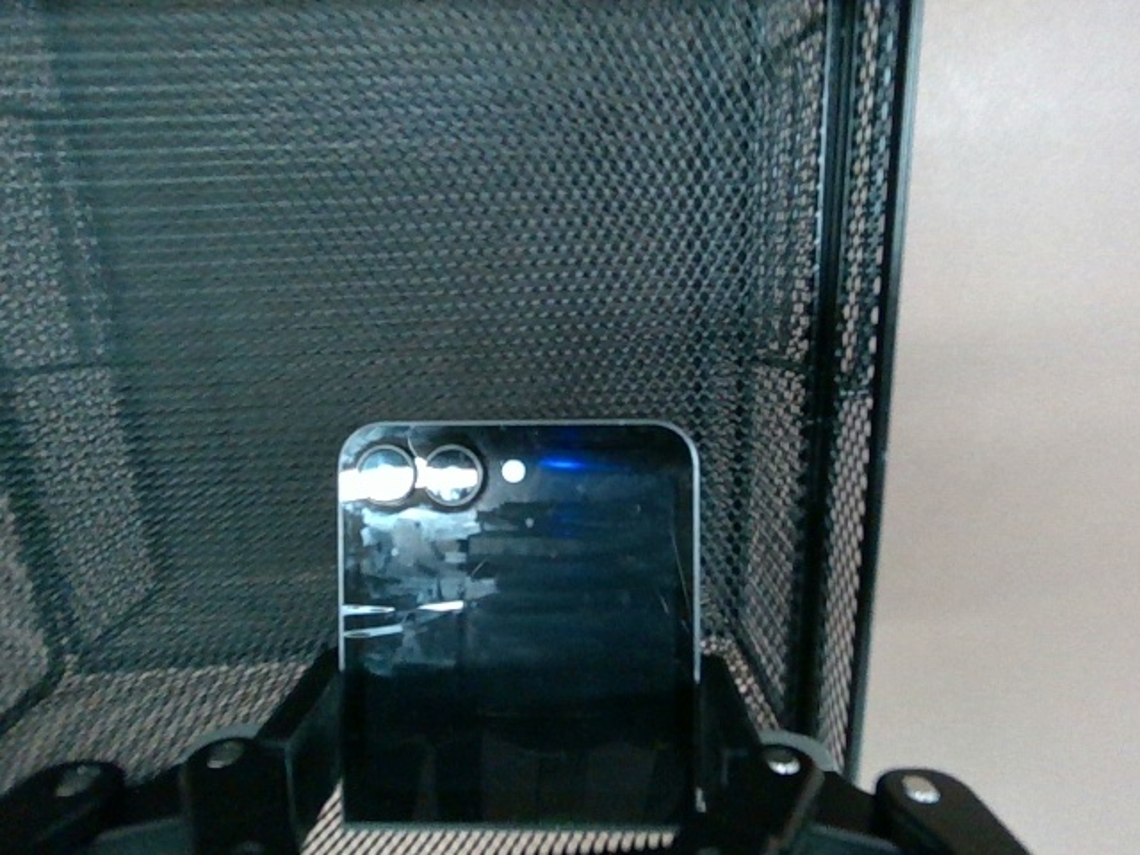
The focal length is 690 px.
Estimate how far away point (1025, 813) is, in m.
0.363
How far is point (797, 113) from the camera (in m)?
0.185
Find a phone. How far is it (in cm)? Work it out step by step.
Pixel: (521, 569)
Edges: (341, 624), (699, 624)
Size in the image = 699 − 341 = 358 px
True size ≈ 7.1 cm
Depth = focal length × true size ÷ size in the image = 690 × 7.1 ÷ 358 = 13.7 cm
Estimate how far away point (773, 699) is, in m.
0.198
